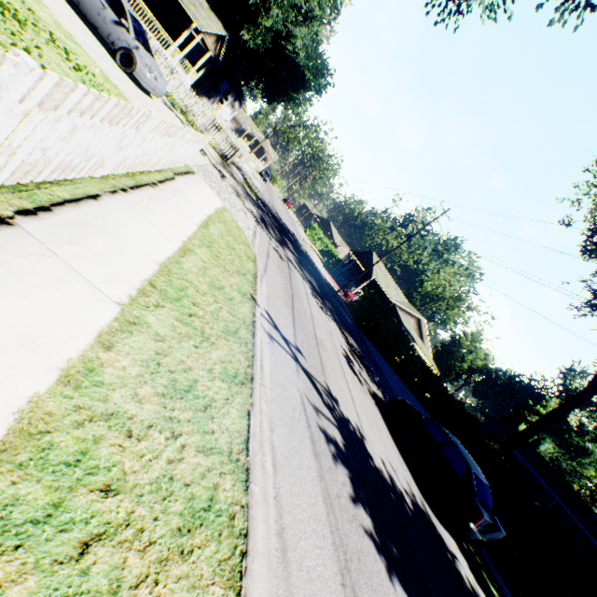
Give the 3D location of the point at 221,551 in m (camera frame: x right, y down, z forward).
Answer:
(-0.58, 1.91, 2.25)

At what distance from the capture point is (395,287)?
43.9 meters

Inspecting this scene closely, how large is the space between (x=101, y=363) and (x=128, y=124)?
2998 millimetres

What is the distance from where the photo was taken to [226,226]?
880 centimetres

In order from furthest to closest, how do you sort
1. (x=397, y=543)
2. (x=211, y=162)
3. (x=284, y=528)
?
(x=211, y=162), (x=397, y=543), (x=284, y=528)

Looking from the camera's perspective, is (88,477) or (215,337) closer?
(88,477)

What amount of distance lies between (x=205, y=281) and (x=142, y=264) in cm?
136

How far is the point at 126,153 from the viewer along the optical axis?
4473 millimetres

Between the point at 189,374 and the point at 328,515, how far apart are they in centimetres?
269

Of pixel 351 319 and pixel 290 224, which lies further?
pixel 290 224

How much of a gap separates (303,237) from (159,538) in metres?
44.2

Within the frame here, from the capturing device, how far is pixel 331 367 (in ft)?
29.9

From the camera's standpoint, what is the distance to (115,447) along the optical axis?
208 centimetres

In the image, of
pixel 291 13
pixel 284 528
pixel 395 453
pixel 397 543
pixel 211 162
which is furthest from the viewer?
pixel 291 13

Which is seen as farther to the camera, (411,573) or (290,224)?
(290,224)

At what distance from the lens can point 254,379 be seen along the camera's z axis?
172 inches

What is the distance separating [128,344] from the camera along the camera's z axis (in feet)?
9.10

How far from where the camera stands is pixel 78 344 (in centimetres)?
236

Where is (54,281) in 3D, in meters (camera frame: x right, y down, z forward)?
(-2.08, -0.15, 2.54)

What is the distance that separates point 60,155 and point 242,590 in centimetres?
426

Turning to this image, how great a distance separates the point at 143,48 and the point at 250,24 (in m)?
23.4

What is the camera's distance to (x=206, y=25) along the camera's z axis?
25172mm

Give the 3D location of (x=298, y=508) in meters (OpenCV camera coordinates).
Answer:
(0.01, 2.49, 3.53)
